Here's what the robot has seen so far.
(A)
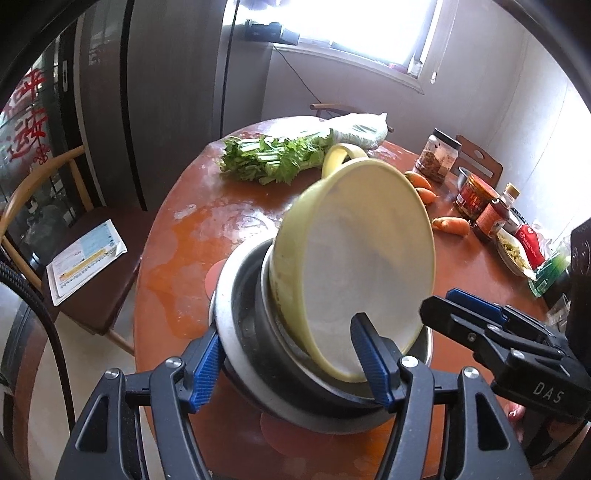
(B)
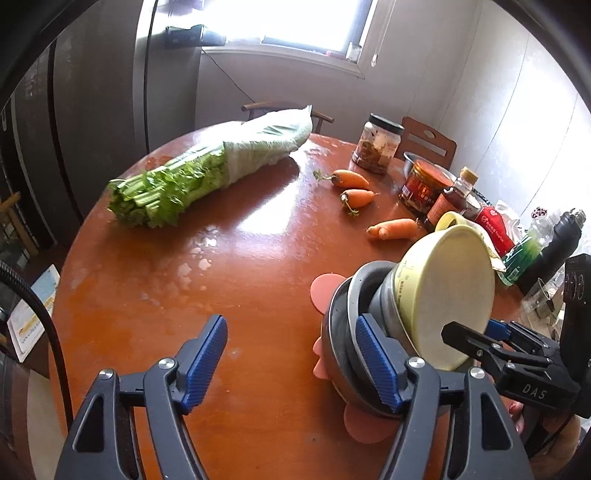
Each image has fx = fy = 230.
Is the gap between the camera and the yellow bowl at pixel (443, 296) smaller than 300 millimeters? Yes.
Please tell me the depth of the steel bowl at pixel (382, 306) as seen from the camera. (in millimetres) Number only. 143
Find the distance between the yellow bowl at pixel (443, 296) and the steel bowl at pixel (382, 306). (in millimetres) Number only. 46
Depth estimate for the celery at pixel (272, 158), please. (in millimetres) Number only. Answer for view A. 282
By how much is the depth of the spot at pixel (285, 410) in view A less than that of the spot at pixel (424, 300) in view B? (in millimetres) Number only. 43
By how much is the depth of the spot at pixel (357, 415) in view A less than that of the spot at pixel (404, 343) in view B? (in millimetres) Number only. 33
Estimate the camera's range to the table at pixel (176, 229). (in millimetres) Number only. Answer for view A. 231
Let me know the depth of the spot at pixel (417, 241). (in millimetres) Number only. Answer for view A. 124
